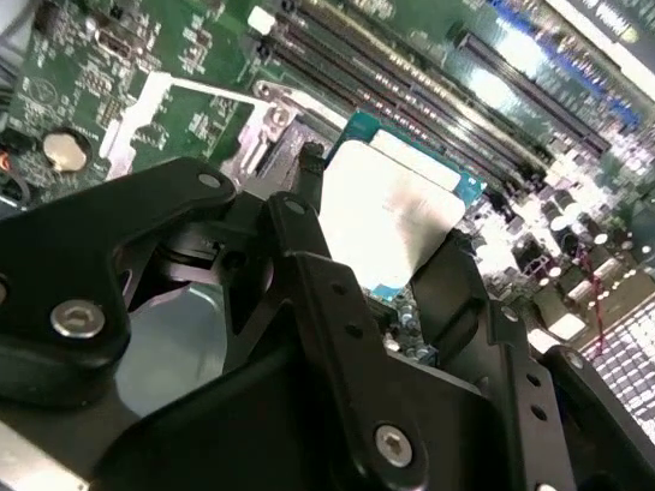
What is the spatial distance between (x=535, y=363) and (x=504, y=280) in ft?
0.610

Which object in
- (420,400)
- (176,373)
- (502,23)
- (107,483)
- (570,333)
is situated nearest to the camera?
(107,483)

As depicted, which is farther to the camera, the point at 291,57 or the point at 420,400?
the point at 291,57

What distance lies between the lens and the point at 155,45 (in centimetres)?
20.9

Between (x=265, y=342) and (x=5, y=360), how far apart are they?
0.046m

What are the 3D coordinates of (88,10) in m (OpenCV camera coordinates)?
(-0.101, -0.099, 0.202)

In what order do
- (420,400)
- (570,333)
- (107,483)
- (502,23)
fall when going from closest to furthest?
(107,483)
(420,400)
(502,23)
(570,333)

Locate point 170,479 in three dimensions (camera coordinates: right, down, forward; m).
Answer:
(-0.018, 0.026, 0.053)

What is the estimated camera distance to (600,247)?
0.820ft

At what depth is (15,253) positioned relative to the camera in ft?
0.216

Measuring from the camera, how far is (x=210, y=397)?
0.212 feet

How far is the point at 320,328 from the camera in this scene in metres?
0.075

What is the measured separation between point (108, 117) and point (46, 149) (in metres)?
0.035

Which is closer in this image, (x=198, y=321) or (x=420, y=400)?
(x=420, y=400)

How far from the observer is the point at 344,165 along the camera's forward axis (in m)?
0.135

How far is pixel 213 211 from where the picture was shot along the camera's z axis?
0.102 metres

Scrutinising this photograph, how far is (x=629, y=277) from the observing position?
9.70 inches

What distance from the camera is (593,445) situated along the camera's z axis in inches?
3.71

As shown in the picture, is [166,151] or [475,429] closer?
[475,429]

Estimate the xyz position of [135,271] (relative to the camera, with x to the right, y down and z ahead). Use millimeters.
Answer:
(-36, 5, 90)

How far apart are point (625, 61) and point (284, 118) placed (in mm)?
135

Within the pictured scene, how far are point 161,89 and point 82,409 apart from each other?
0.139 metres

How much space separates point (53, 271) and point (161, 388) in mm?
171
